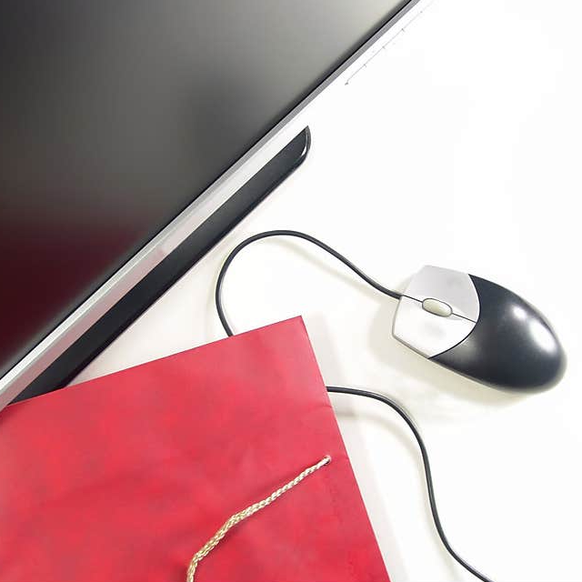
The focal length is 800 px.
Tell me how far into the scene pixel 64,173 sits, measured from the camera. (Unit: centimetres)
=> 40.6 cm
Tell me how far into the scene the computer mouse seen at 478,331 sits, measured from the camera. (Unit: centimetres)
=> 50.6 cm
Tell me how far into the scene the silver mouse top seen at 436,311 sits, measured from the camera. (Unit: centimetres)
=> 51.2 cm
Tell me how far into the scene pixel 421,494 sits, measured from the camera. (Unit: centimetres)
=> 50.6 cm
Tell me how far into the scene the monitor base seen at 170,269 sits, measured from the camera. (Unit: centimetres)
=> 54.3 cm
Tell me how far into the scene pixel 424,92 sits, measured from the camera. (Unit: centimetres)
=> 58.7 cm
